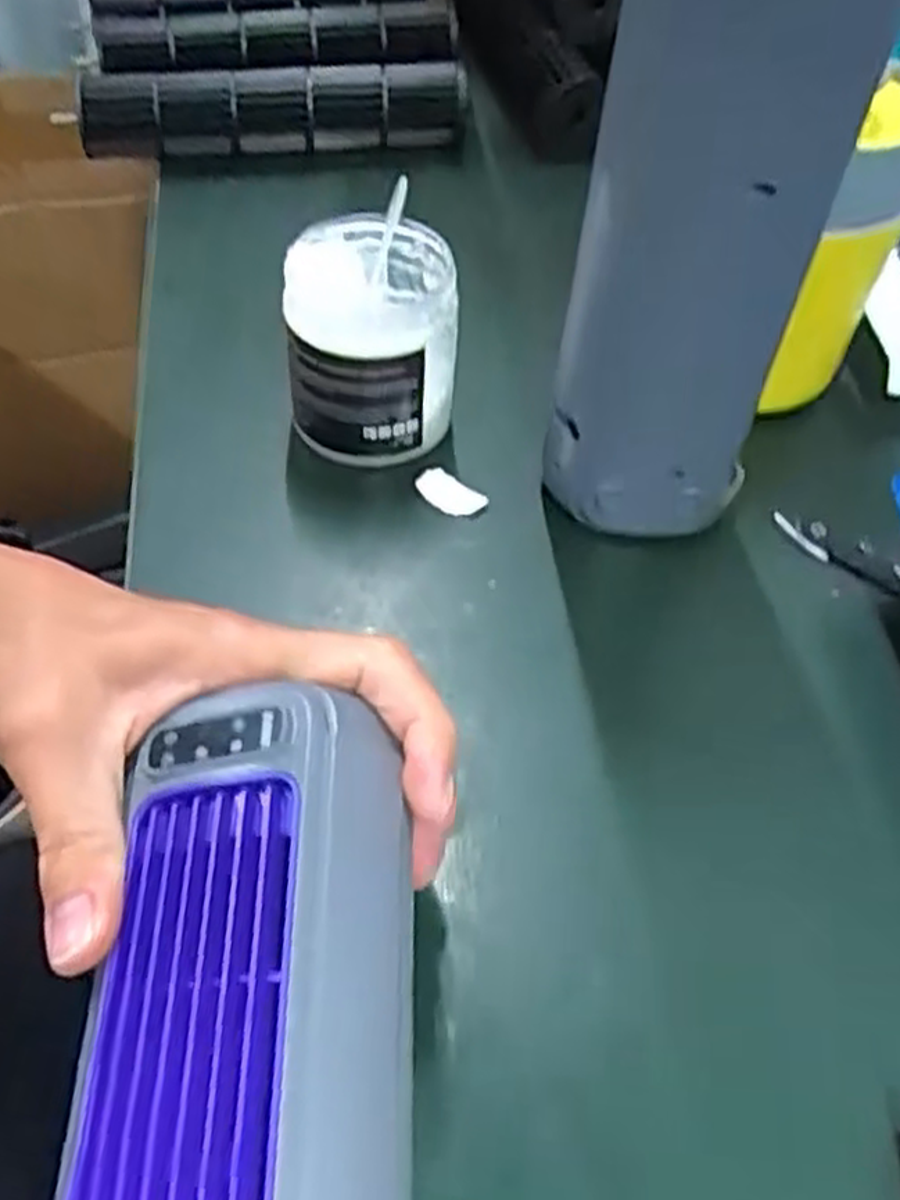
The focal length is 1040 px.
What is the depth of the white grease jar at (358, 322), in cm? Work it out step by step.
Edges: (399, 176), (399, 464)
True size: about 12.8 cm
Apparent size = 464 - 176 = 288 px
Distance from the camera = focal length * true size / apparent size = 1040 * 12.8 / 288 = 46.2 cm
